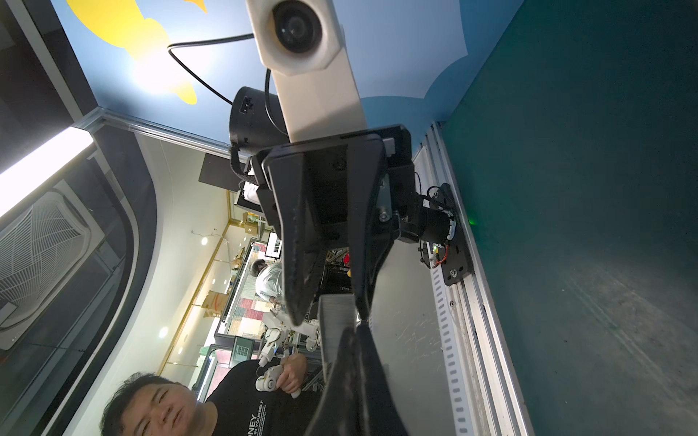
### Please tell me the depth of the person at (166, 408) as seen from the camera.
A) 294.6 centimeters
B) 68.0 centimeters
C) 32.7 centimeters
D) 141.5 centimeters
B) 68.0 centimeters

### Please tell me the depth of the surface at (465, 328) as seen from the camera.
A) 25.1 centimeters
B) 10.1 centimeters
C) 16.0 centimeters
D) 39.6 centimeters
D) 39.6 centimeters

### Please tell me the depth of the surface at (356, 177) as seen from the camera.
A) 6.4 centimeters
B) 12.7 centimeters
B) 12.7 centimeters

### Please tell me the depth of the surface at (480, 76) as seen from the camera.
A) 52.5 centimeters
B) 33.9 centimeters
A) 52.5 centimeters

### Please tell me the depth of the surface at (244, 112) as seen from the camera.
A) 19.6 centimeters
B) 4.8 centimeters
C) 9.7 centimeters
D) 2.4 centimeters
A) 19.6 centimeters

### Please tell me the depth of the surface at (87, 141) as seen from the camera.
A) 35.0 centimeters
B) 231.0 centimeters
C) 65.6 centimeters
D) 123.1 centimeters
C) 65.6 centimeters

